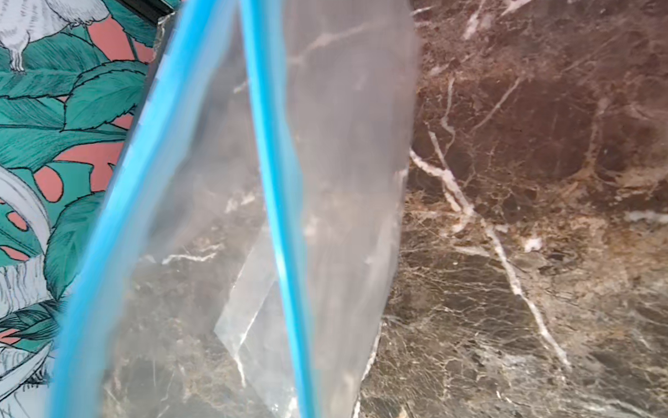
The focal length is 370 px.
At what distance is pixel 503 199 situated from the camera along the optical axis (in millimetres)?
227

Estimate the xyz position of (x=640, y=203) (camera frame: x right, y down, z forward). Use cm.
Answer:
(14.6, -0.1, 19.1)

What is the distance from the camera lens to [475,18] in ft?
0.890

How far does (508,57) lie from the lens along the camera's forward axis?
25.0cm

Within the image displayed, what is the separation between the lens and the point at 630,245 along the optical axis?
0.188 meters

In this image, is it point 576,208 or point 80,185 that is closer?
point 576,208

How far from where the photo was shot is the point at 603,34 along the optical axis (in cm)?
22.3

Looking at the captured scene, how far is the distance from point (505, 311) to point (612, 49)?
139 mm

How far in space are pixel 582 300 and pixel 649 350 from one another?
32 mm

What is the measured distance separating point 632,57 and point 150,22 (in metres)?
0.625

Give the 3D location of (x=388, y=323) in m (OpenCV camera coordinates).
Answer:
(0.036, 0.073, 0.246)

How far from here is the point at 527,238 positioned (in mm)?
214

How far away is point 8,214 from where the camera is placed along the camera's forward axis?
48.6cm

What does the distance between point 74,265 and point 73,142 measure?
173 millimetres

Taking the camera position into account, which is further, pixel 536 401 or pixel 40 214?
pixel 40 214

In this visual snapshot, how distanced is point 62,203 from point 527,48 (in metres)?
0.600

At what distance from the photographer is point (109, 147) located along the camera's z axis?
0.581m

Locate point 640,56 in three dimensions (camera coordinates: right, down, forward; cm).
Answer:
(15.2, -6.9, 21.0)

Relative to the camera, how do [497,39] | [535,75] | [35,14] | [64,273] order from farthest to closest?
[64,273] → [35,14] → [497,39] → [535,75]

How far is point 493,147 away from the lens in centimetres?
23.9

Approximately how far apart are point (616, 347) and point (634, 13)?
0.159 metres

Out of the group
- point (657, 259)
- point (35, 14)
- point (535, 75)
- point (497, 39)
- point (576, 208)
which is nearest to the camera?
point (657, 259)

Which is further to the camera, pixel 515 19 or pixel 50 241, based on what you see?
pixel 50 241
